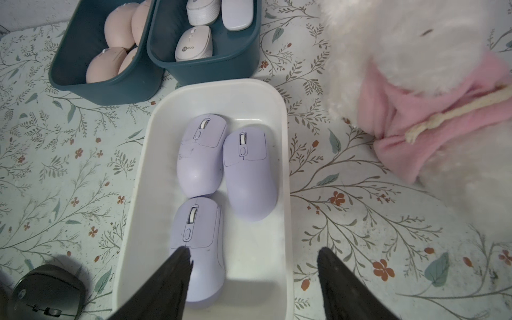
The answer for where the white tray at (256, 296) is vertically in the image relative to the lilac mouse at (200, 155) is down.
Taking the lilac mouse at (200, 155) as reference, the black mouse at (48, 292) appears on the left side in the photo.
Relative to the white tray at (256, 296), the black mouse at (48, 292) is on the left in the image.
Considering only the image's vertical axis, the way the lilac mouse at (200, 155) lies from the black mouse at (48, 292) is up.
